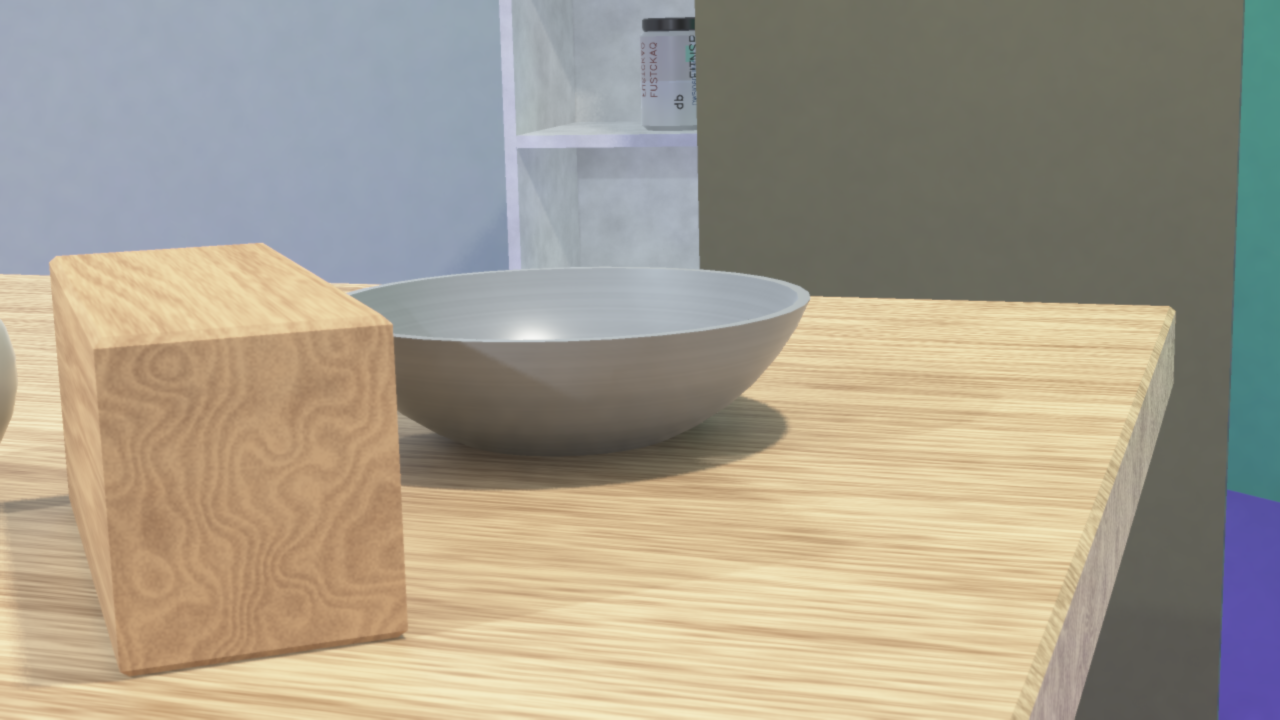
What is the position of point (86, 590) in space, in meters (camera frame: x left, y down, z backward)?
(0.103, 0.043, -0.331)

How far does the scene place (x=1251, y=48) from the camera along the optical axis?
2782 millimetres

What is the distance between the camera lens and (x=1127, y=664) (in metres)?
1.438

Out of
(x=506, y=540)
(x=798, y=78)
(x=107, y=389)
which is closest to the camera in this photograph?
(x=107, y=389)

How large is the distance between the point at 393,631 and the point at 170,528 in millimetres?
41

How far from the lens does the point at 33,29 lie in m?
2.607

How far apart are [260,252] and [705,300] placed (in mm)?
148

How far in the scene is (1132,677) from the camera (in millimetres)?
1439

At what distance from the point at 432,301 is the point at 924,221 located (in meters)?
0.986

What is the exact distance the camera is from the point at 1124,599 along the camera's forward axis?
1.429m

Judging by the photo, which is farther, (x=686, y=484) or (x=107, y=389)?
(x=686, y=484)

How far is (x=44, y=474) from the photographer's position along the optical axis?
0.421 meters

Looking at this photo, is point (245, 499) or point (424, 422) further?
point (424, 422)

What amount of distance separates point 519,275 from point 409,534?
0.503 feet

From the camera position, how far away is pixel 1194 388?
138.1cm

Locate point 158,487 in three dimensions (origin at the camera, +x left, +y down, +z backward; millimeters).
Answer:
(76, 20, -281)

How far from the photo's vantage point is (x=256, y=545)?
0.288 m
